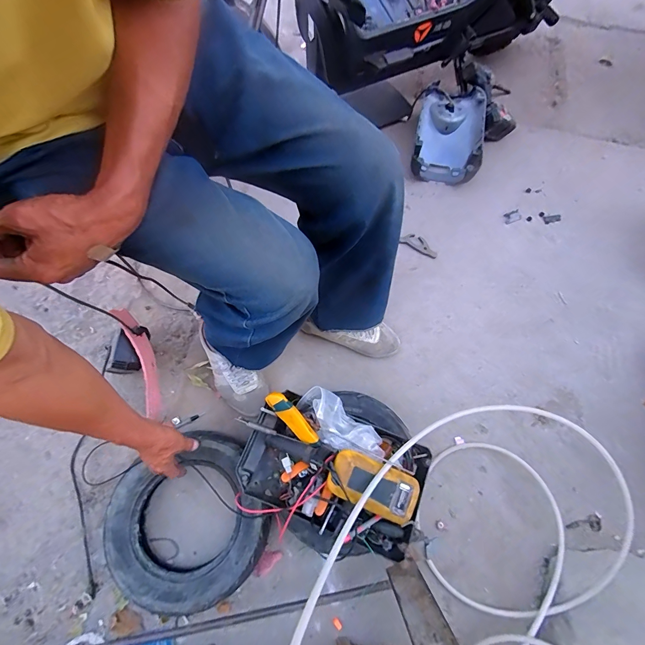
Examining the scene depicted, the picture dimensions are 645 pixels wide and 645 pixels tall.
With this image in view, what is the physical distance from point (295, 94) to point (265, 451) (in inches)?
24.82

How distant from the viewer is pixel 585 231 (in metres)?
1.023

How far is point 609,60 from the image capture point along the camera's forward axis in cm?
114.1

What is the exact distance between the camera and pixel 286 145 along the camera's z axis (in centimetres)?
41.7

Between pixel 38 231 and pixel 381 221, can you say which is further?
pixel 381 221

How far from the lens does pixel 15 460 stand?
74.9 cm

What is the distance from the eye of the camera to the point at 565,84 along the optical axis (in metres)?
1.148

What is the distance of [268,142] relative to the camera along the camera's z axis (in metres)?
0.421

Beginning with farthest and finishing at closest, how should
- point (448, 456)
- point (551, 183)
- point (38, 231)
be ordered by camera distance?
point (551, 183) > point (448, 456) > point (38, 231)

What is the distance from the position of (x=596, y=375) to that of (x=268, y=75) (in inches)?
39.53

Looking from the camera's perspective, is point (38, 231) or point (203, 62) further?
point (203, 62)

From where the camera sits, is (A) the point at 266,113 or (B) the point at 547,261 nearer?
(A) the point at 266,113

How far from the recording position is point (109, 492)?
719mm

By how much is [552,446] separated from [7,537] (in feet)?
4.075

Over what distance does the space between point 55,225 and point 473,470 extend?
88.6 centimetres

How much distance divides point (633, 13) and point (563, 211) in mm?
913

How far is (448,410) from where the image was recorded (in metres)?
0.822

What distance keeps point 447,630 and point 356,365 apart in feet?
1.661

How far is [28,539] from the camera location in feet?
2.277

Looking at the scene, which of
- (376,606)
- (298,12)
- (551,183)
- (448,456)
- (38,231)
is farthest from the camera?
(551,183)

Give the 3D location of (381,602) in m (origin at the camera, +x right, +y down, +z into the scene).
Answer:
(0.122, 0.575, 0.678)

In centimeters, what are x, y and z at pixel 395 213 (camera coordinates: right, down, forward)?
(10.9, -16.2, 49.2)

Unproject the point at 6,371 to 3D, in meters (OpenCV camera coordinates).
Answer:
(-0.314, 0.048, 0.328)
